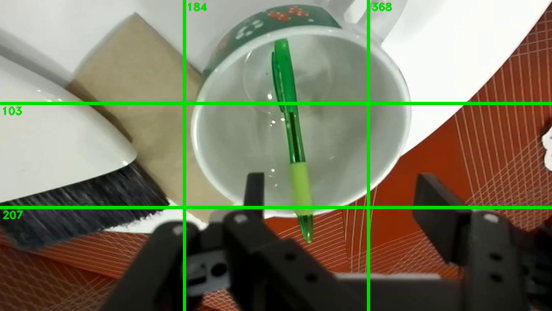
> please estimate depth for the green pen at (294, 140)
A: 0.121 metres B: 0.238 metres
B
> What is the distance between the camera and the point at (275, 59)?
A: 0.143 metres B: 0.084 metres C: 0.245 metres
C
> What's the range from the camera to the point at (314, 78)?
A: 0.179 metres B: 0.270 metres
B
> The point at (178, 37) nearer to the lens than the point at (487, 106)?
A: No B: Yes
B
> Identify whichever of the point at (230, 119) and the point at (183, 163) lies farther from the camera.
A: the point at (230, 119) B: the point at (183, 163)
B
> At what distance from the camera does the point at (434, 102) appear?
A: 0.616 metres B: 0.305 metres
B
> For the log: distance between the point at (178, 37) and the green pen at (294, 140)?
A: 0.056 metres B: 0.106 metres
B
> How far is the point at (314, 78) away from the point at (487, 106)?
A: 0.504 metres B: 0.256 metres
A
